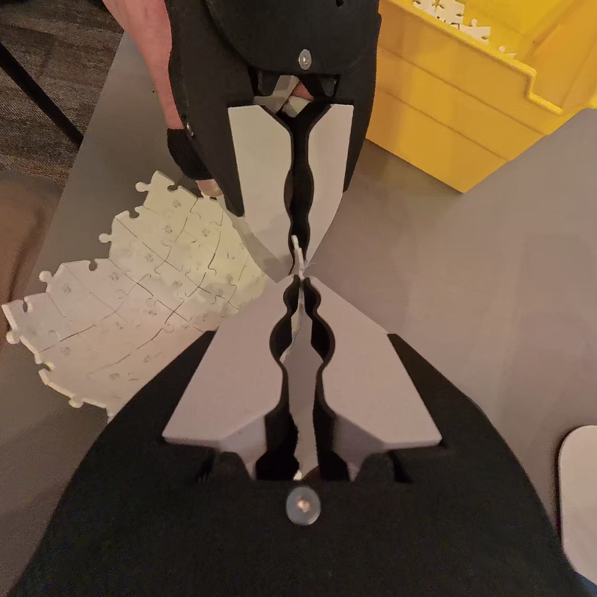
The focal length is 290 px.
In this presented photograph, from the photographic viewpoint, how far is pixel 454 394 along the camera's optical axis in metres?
0.073

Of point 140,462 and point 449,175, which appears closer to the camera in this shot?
point 140,462

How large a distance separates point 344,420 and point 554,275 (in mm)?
264

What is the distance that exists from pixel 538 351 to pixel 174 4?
28.8cm

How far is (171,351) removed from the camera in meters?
0.183

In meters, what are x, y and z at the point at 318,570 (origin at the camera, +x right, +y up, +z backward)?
(0.003, -0.040, -0.041)

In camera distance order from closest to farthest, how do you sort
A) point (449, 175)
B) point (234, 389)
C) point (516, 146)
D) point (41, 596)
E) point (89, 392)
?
point (41, 596), point (234, 389), point (89, 392), point (516, 146), point (449, 175)

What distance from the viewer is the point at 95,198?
0.227 m

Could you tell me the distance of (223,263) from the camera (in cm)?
19.6

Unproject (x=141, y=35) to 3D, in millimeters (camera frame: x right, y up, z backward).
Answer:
(-59, 100, -114)

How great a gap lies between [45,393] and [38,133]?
1.215 metres

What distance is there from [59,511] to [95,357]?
122 mm

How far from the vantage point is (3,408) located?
0.630ft

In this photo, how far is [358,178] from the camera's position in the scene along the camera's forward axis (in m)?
0.243

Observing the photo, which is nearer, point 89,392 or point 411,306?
point 89,392

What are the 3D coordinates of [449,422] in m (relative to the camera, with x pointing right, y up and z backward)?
(0.036, -0.029, -0.066)

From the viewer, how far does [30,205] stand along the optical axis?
0.240 m

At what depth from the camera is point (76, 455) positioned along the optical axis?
0.188 metres

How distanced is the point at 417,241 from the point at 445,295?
4.8 centimetres

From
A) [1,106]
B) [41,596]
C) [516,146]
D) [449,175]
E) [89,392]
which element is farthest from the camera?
[1,106]

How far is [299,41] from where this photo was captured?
106 mm
